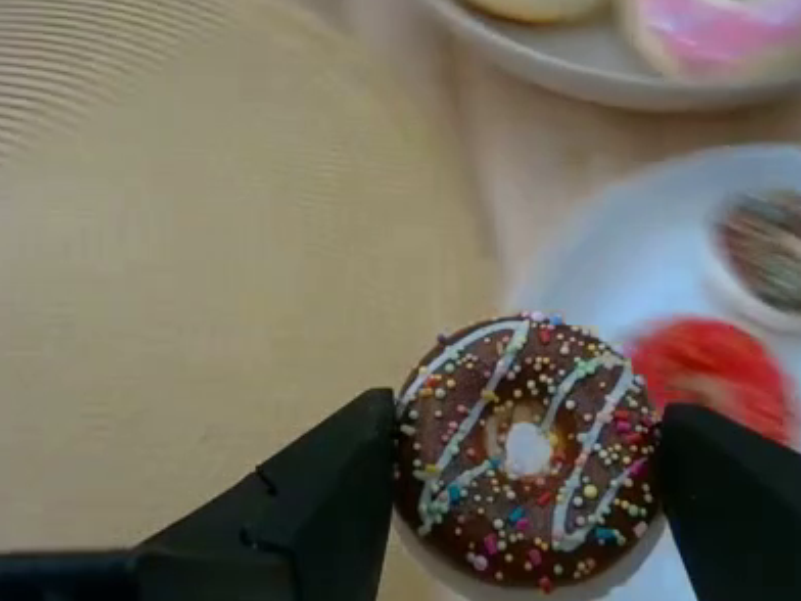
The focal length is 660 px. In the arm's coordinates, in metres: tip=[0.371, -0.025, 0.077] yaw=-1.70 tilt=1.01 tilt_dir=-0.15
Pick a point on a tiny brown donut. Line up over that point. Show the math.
Tiny brown donut: pixel (526, 450)
Going straight down, the gripper lands at: (534, 422)
Offset right in the image ~ -0.002 m
Offset up in the image ~ -0.006 m
Image right, in the arm's axes = (cos(yaw), sin(yaw)) = (cos(-1.70), sin(-1.70)) = (-0.129, -0.992)
Image up, in the arm's axes = (-sin(yaw), cos(yaw)) = (0.992, -0.129)
Move = offset right * image right + offset up * image up = -0.002 * (-0.129, -0.992) + (-0.006) * (0.992, -0.129) = (-0.006, 0.003) m
New position = tip + move = (0.371, -0.025) + (-0.006, 0.003) = (0.365, -0.022) m
Length of the move = sqrt((-0.006)**2 + 0.003**2) = 0.007 m
Lined up before the move (within 0.02 m)? 0.007 < 0.02, so yes
